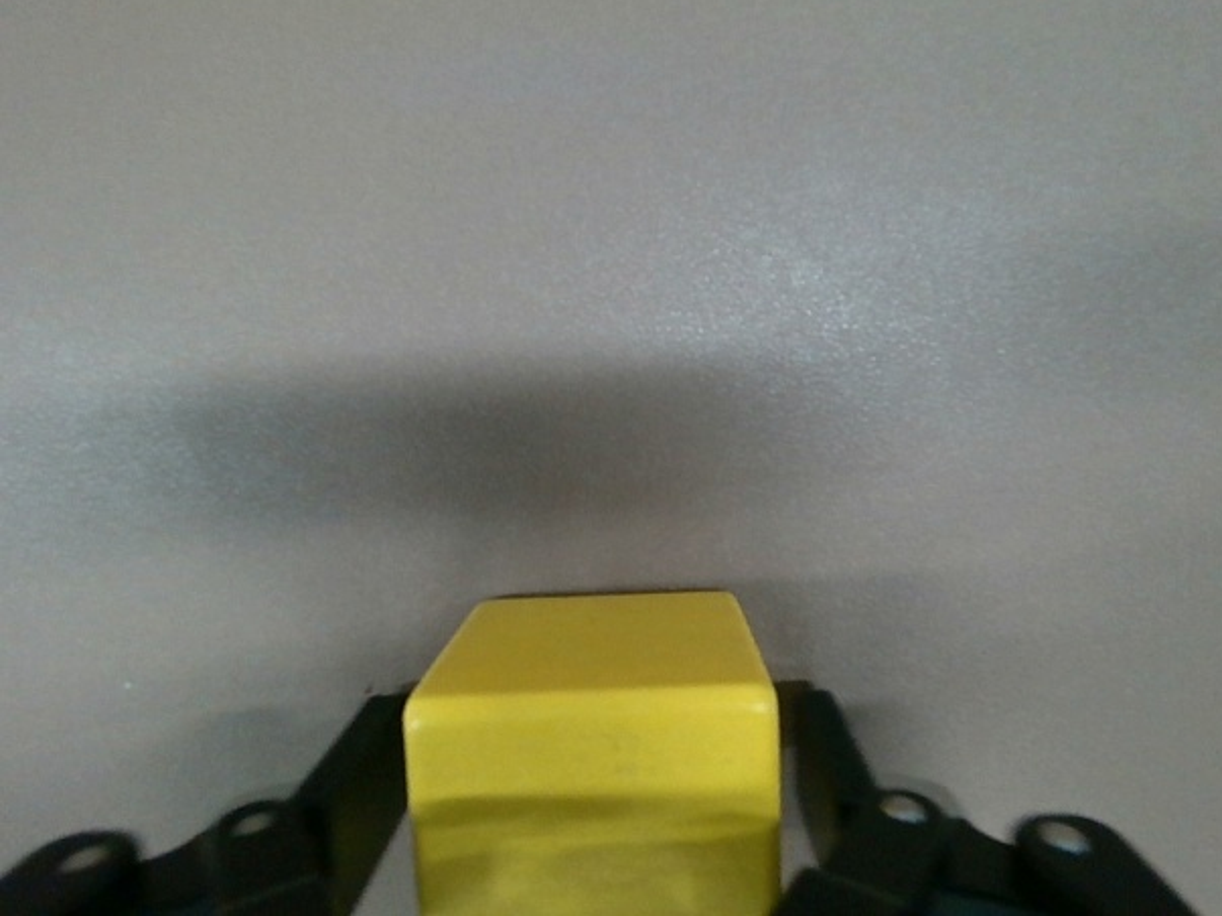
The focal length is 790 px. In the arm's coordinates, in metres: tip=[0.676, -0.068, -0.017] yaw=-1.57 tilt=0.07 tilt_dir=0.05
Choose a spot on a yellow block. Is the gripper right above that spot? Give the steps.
Yellow block: at (592, 726)
Going straight down, the gripper lands at: (601, 718)
Gap right in the picture: about 0.003 m
Gap up in the picture: about 0.023 m
Picture right, in the arm's axes = (cos(yaw), sin(yaw)) = (cos(-1.57), sin(-1.57)) = (0.001, -1.000)
Picture up, in the arm's axes = (-sin(yaw), cos(yaw)) = (1.000, 0.001)
Move = gap right * picture right + gap up * picture up = 0.003 * (0.001, -1.000) + 0.023 * (1.000, 0.001) = (0.023, -0.003) m
Goal = tip + move = (0.676, -0.068) + (0.023, -0.003) = (0.699, -0.071) m
Length of the move = sqrt(0.023^2 + (-0.003)^2) = 0.023 m
Lined up (within 0.02 m)? 0.023 >= 0.02, so no
